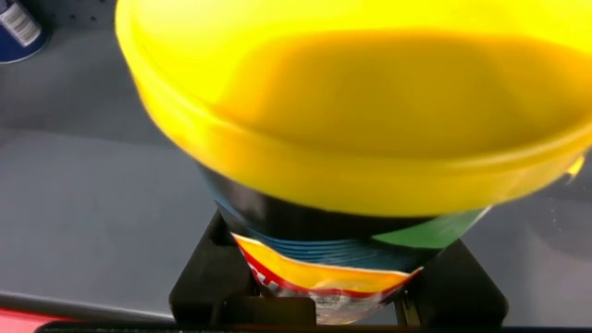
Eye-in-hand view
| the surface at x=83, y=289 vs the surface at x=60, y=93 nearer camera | the surface at x=83, y=289 |
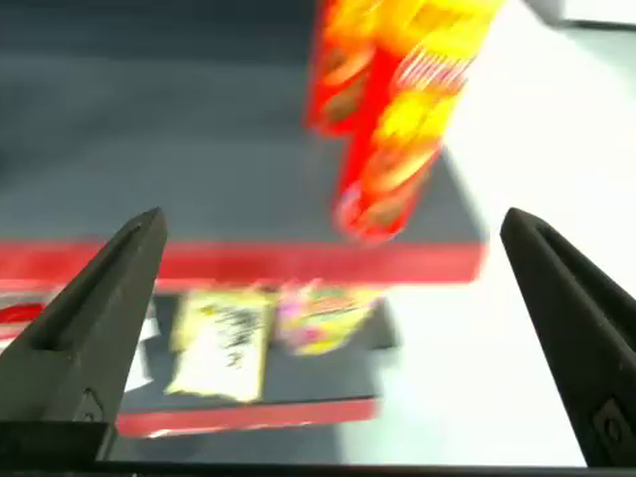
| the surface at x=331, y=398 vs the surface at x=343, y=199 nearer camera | the surface at x=343, y=199 |
